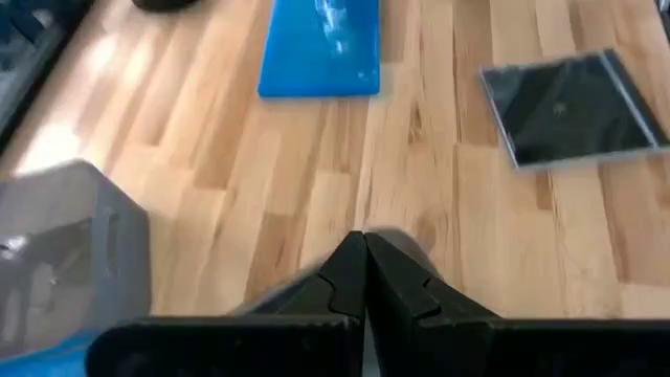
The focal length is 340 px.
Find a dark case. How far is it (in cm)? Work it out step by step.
Position in the image: (571, 108)
Edge pixels: (497, 122), (643, 97)
Span in the image = sqrt((643 - 497)^2 + (122 - 97)^2) = 148 px
True span ≈ 15.1 cm
Distance from the camera = focal length * true span / span in the image = 340 * 15.1 / 148 = 34.7 cm
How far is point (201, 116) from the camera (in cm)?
38.2
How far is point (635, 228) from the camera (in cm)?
29.3
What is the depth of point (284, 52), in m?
0.397
